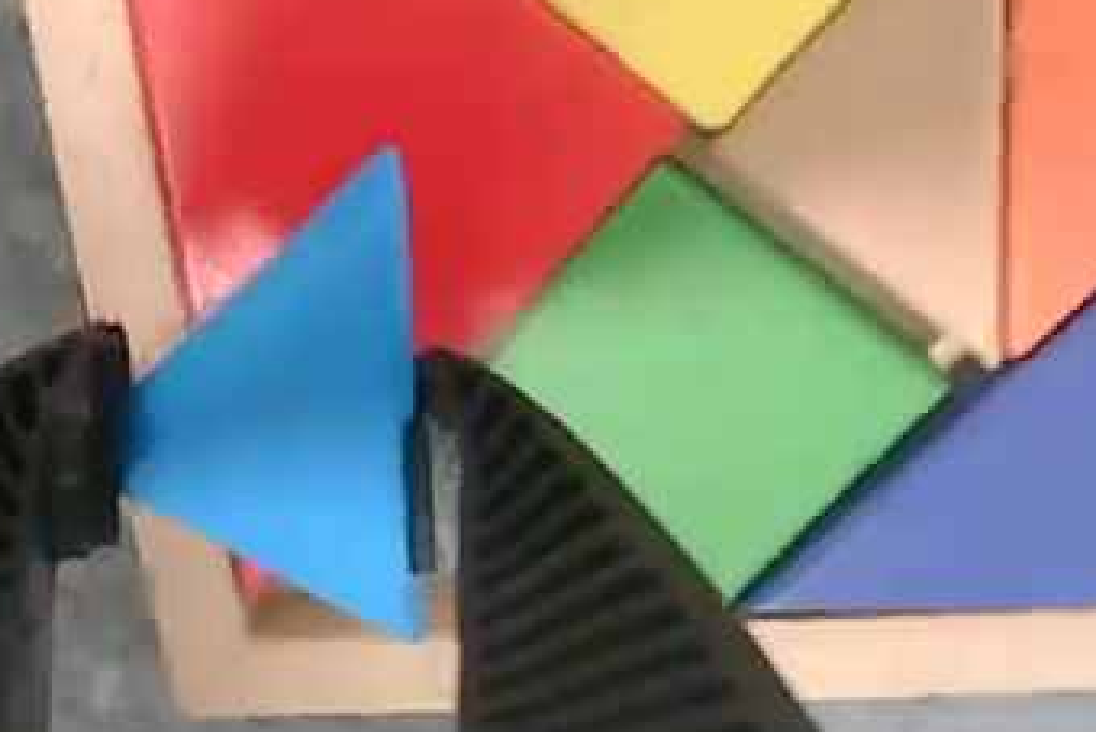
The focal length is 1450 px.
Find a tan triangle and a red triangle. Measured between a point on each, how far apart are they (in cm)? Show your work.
Tan triangle: at (871, 140), depth ≈ 13.2 cm
Red triangle: at (320, 27), depth ≈ 13.6 cm
Gap in the image plane ≈ 5.1 cm
Depth gap = 13.6 - 13.2 = 0.4 cm
Straight-line distance = √(gap in the image plane² + depth gap²) = √(5.1² + 0.4²) = 5.1 cm
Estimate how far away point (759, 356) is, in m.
0.139
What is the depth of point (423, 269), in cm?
14.1
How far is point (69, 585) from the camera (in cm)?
17.6
